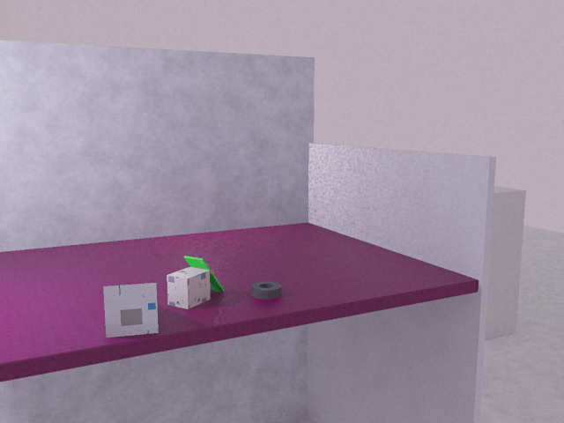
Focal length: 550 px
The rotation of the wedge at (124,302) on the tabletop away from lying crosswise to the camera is 76°.
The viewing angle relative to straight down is 80°.
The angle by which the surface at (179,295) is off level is 90°.
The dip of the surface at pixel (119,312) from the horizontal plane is 90°.
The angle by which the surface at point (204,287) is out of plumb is 0°.
